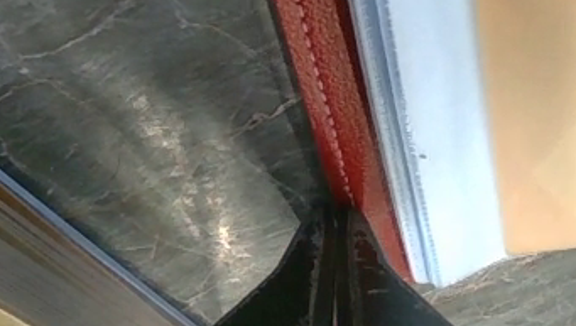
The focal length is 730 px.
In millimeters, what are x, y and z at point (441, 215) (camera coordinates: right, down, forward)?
(29, 10, 138)

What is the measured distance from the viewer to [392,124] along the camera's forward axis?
0.119 metres

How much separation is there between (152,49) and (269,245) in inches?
2.24

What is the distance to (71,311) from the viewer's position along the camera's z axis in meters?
0.124

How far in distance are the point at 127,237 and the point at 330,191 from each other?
0.040m

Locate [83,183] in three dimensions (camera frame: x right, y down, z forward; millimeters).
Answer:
(-35, 3, 129)

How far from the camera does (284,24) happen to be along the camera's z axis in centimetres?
11.0

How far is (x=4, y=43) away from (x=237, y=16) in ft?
0.108

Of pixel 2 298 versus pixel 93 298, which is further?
pixel 93 298

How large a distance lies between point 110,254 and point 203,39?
5.4cm

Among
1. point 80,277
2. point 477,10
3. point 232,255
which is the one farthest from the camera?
point 232,255

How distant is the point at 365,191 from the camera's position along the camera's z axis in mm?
141

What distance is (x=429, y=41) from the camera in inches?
4.10

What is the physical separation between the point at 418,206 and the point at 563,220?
0.102 ft

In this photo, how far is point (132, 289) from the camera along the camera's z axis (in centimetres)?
14.8

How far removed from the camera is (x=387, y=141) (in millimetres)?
122

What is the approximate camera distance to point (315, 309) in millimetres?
93

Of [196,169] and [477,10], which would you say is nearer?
[477,10]

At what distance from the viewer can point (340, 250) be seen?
0.391 feet

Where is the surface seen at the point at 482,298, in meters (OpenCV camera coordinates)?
(0.051, 0.036, 0.191)

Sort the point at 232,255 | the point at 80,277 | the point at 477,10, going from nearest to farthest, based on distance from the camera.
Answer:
the point at 477,10, the point at 80,277, the point at 232,255

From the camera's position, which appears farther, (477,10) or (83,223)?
(83,223)

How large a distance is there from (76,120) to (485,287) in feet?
0.379
